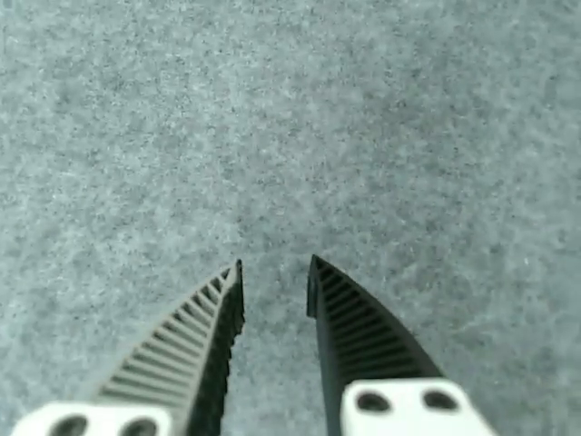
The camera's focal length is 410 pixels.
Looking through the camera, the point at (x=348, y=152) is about 15.8 centimeters away.
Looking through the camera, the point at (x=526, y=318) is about 16.1 centimeters away.
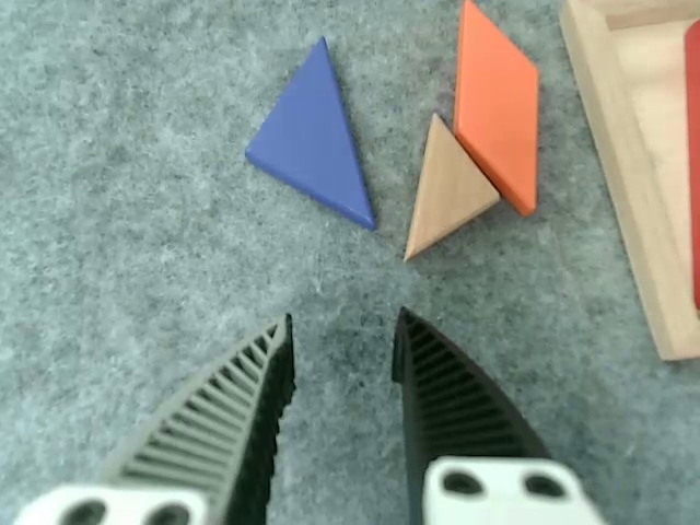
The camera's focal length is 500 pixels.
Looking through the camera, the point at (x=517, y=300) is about 15.5 centimeters away.
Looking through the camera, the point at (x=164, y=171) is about 16.3 centimeters away.
